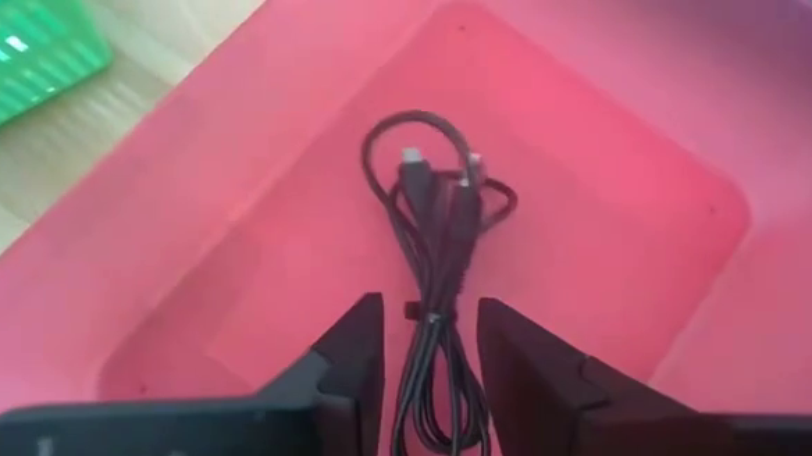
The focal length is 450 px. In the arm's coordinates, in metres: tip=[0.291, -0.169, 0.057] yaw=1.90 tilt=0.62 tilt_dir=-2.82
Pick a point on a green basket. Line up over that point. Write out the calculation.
Green basket: pixel (29, 43)
Where the gripper would land: (427, 337)
Gap right in the picture: about -0.137 m
Gap up in the picture: about 0.099 m
Picture right, in the arm's axes = (cos(yaw), sin(yaw)) = (cos(1.90), sin(1.90)) = (-0.323, 0.946)
Picture up, in the arm's axes = (-sin(yaw), cos(yaw)) = (-0.946, -0.323)
Move = gap right * picture right + gap up * picture up = -0.137 * (-0.323, 0.946) + 0.099 * (-0.946, -0.323) = (-0.049, -0.162) m
Goal = tip + move = (0.291, -0.169) + (-0.049, -0.162) = (0.242, -0.331) m
Length of the move = sqrt((-0.049)^2 + (-0.162)^2) = 0.169 m
Lined up before moving (within 0.02 m)? 0.169 >= 0.02, so no
